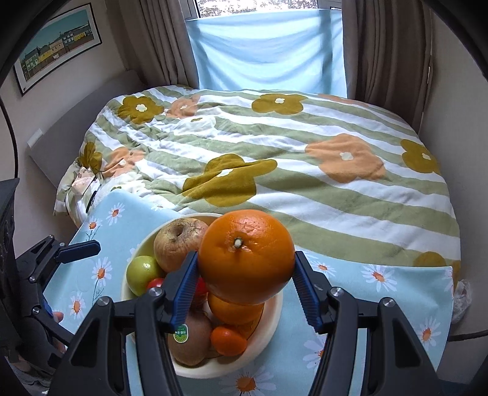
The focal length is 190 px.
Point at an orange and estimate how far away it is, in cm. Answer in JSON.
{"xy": [246, 253], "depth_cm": 9.2}
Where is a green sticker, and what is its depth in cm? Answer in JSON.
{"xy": [180, 336], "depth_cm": 14.4}
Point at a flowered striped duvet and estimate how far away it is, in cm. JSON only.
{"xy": [339, 169], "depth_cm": 51.1}
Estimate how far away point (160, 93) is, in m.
1.090
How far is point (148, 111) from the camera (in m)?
0.961
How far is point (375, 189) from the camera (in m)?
0.457
